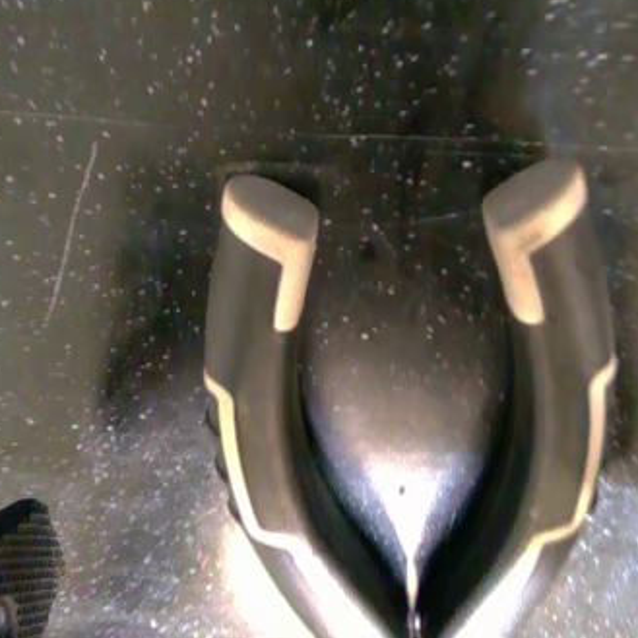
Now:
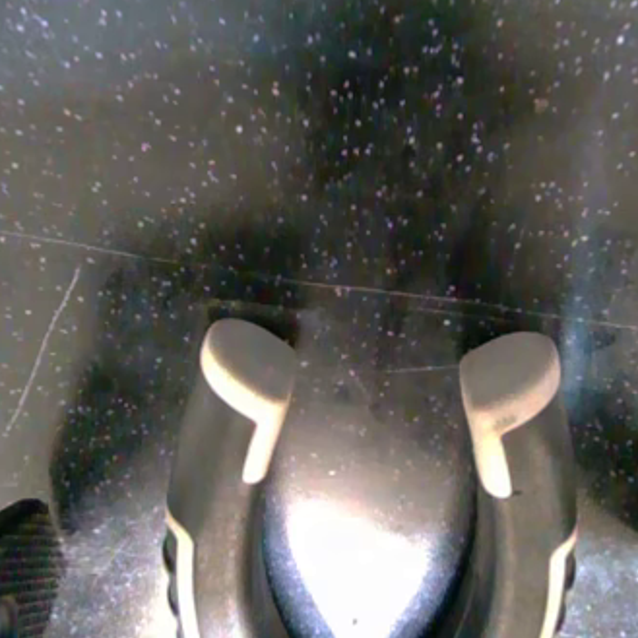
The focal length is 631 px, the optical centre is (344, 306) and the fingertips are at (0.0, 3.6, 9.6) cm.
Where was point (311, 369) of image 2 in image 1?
[334, 227]
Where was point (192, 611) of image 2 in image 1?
[240, 474]
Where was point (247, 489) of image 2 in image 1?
[280, 339]
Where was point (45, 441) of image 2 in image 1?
[83, 328]
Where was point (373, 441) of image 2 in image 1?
[403, 299]
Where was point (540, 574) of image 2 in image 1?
[579, 405]
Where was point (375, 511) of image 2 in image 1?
[411, 372]
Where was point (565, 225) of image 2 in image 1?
[580, 45]
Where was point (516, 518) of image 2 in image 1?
[550, 346]
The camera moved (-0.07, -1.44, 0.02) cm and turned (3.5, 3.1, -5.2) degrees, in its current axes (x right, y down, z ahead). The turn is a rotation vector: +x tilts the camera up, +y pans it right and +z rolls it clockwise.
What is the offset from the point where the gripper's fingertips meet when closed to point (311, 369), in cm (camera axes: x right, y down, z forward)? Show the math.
Same point in image 1: (334, 227)
Lens distortion: small
Without the rotation = (334, 227) rotated by (-3.5, -3.1, 5.2) degrees = (305, 264)
Shift in y = 264 − 369 = -105 px
Pixels from centre = 264 − 306 = -42 px
Depth = (focal length × move down − pixels from centre × move ahead) ÷ shift = (631 × (-1.44) − (-42) × 0.02) ÷ (-105) = (-908.64 − (-0.84)) ÷ (-105) = -907.8 ÷ (-105) = 8.6 cm
Right of the camera = (x − centre x) × depth ÷ focal length = (311 − 344) × 8.6 ÷ 631 = -0.4 cm
Down from the camera = (y − centre y) × depth ÷ focal length = (369 − 306) × 8.6 ÷ 631 = 0.9 cm
From the fingertips = (right, down, depth) − fingertips = (-0.4, 0.9, 8.6) − (0.0, 3.6, 9.6) = (-0.4, -2.7, -1.0) cm
Would the fingertips close on that exact spot? no
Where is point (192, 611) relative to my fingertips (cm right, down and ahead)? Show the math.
Same point in image 1: (240, 474)
Lens distortion: small
Without the rotation = (240, 474) rotated by (-3.5, -3.1, 5.2) degrees = (185, 506)
Shift in y = 506 − 611 = -105 px
Pixels from centre = 506 − 306 = 200 px
Depth = (focal length × move down − pixels from centre × move ahead) ÷ shift = (631 × (-1.44) − 200 × 0.02) ÷ (-105) = (-908.64 − 4) ÷ (-105) = -912.64 ÷ (-105) = 8.7 cm
Right of the camera = (x − centre x) × depth ÷ focal length = (192 − 344) × 8.7 ÷ 631 = -2.1 cm
Down from the camera = (y − centre y) × depth ÷ focal length = (611 − 306) × 8.7 ÷ 631 = 4.2 cm
From the fingertips = (right, down, depth) − fingertips = (-2.1, 4.2, 8.7) − (0.0, 3.6, 9.6) = (-2.1, 0.6, -0.9) cm
Would the fingertips close on that exact spot? maybe
